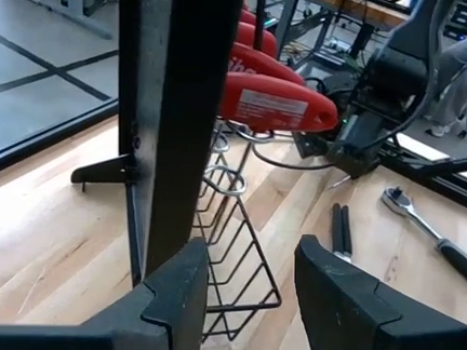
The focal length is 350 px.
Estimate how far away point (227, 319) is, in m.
0.373
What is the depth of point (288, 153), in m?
0.634
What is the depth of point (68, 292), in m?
0.354
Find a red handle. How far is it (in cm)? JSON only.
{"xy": [270, 104], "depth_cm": 16.7}
